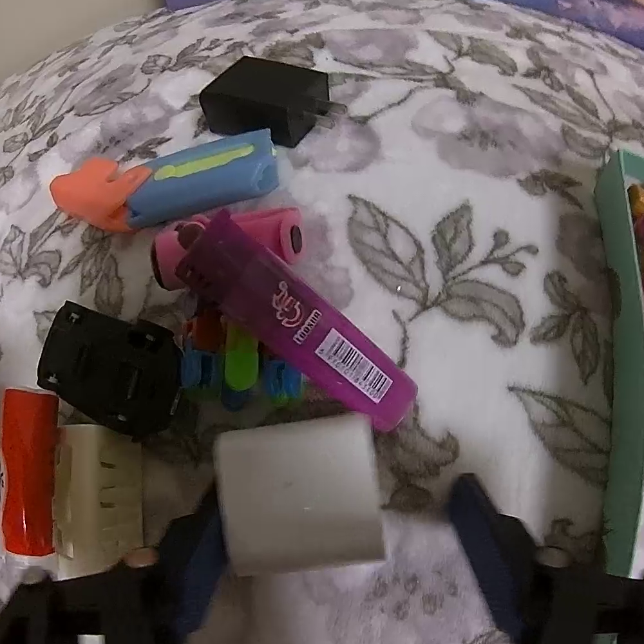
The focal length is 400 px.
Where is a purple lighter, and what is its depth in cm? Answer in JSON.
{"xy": [228, 268], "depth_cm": 8.8}
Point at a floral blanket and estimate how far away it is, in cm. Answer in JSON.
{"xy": [446, 204], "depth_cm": 15.0}
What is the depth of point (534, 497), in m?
0.118
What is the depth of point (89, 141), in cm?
17.6
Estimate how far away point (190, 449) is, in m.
0.129
